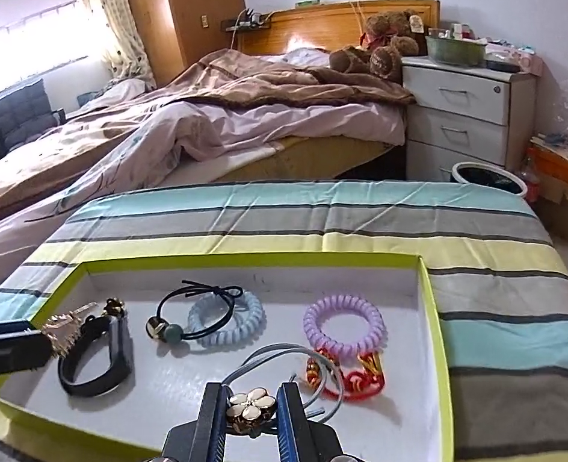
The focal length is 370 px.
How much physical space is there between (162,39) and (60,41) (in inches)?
34.36

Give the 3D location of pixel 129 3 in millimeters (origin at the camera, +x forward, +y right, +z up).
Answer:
(2336, -1120, 1855)

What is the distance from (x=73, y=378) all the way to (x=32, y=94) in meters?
2.731

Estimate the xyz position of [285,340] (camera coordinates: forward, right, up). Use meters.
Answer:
(0.227, 0.001, -0.068)

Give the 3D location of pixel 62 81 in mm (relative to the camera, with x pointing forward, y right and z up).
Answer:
(2356, -1647, 1256)

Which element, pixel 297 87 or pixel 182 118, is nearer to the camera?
pixel 182 118

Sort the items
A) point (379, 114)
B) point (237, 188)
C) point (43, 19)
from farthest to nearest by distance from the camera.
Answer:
point (43, 19)
point (379, 114)
point (237, 188)

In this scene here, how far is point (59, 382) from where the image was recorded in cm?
21.1

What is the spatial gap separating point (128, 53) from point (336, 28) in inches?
64.73

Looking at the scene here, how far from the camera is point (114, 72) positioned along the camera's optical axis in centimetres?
252.4

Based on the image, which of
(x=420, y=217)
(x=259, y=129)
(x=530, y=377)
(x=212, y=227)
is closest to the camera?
(x=530, y=377)

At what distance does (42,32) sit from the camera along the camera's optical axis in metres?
2.124

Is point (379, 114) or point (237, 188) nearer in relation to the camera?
point (237, 188)

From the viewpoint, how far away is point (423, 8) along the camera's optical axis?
1.321 metres

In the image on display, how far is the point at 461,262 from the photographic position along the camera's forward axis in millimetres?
279

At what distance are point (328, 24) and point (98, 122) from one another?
50.04 inches

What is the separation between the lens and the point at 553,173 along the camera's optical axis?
1.068 meters

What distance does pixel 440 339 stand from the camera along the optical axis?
175mm

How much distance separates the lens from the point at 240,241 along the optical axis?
344 millimetres

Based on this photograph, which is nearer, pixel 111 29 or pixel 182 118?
pixel 182 118

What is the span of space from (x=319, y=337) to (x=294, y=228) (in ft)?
0.494

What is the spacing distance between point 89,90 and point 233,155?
2.285 metres

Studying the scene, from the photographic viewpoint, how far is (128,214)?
43.4 centimetres
